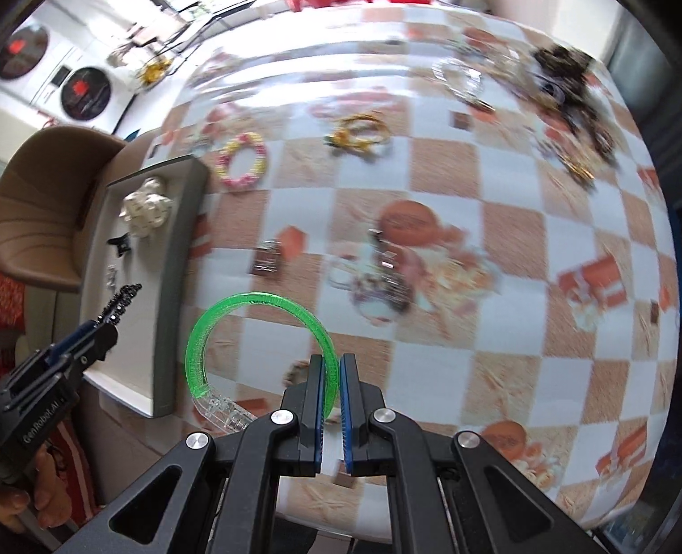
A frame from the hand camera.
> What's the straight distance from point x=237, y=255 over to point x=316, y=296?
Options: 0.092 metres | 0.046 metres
0.092 metres
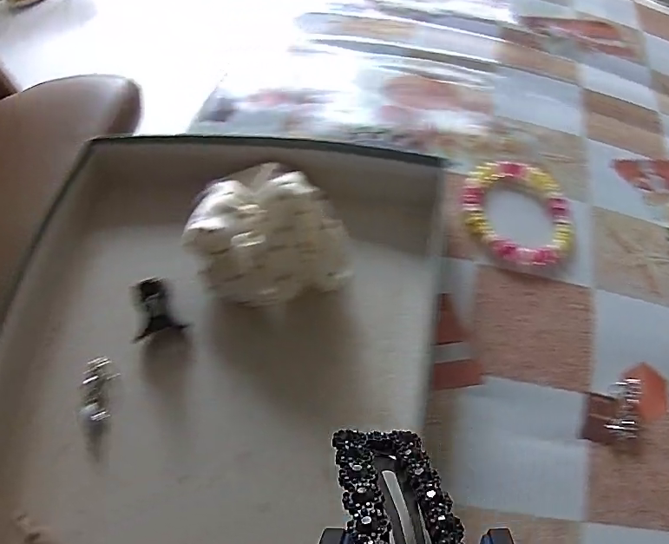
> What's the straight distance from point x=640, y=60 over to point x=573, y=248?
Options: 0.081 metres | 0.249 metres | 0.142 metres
0.249 metres
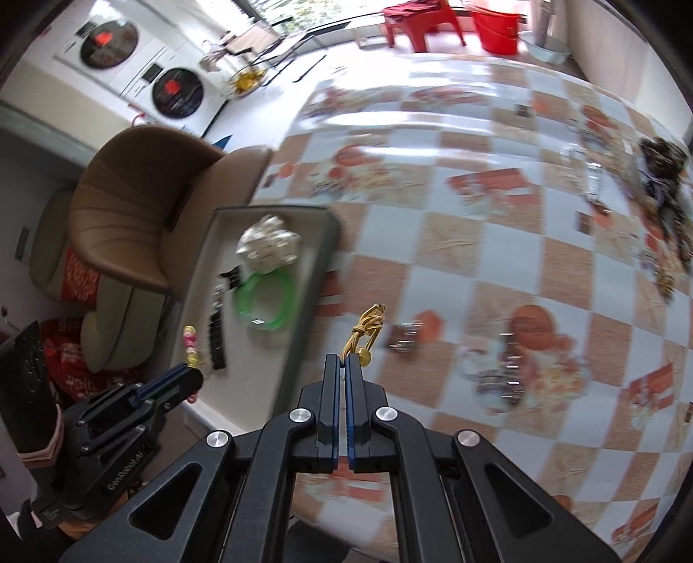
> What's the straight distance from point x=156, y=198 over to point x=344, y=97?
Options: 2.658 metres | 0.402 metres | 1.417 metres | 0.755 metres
0.755 metres
